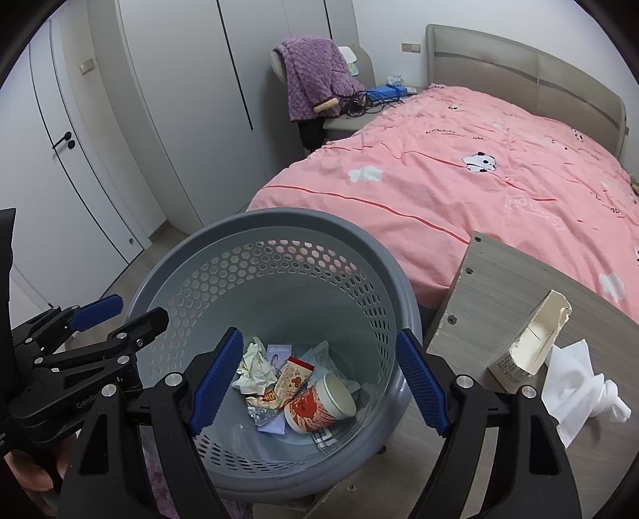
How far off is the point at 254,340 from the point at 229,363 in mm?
293

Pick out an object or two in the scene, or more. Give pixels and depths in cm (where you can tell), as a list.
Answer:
- red-and-white paper cup (320,403): 27.4 cm
- wooden table (499,280): 18.4 cm
- grey perforated basket (280,218): 25.4 cm
- crumpled tissue (256,367): 32.8 cm
- torn carton (527,347)
- white tissue (579,383)

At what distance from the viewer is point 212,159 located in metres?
1.065

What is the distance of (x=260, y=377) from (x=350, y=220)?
0.281m

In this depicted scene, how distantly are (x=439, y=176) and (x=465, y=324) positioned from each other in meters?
0.362

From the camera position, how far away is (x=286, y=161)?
4.894 feet

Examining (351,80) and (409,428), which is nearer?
(409,428)

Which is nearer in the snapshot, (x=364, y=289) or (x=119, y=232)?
(x=364, y=289)

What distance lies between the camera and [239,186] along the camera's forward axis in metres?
1.275

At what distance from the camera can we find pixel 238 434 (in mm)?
274

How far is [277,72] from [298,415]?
1.299 m

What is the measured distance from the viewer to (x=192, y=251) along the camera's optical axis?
24.5 centimetres

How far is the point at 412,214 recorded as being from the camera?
0.375 m

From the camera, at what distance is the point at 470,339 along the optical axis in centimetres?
15.8

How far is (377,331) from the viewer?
22.7 centimetres

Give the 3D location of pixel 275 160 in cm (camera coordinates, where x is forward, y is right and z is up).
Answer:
(141.4, -27.5, 66.8)

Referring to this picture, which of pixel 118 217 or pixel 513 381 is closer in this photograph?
pixel 513 381

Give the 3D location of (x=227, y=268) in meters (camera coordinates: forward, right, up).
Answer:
(0.283, -0.112, -0.001)
